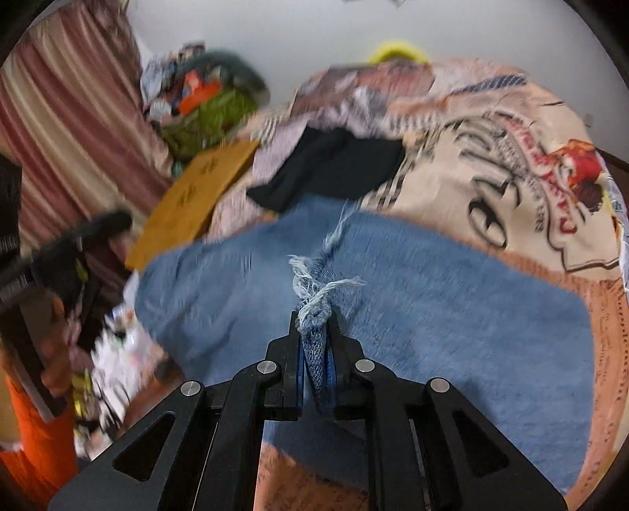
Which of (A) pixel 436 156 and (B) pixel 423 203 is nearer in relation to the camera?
(B) pixel 423 203

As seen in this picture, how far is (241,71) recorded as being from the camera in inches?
44.51

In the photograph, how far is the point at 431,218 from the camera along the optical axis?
0.23 metres

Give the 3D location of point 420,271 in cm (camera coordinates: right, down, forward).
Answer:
(7.6, 0.7, 15.1)

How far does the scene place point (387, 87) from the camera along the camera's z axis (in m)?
0.46

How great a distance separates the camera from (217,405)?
2.56 inches

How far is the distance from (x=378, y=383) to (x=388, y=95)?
594mm

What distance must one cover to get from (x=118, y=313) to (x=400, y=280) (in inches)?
36.44

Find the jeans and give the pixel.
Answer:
(433,315)

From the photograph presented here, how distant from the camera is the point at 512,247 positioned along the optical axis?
198 mm

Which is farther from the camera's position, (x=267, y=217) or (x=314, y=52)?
(x=314, y=52)

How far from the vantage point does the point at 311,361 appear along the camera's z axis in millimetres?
97

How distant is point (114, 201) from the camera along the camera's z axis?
114.6cm

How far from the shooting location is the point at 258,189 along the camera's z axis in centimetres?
45.4

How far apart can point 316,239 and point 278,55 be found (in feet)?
4.89

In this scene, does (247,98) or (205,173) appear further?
(247,98)

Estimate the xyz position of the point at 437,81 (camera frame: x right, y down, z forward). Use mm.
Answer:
(310, -427, 395)

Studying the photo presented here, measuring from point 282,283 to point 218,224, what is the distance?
254 millimetres
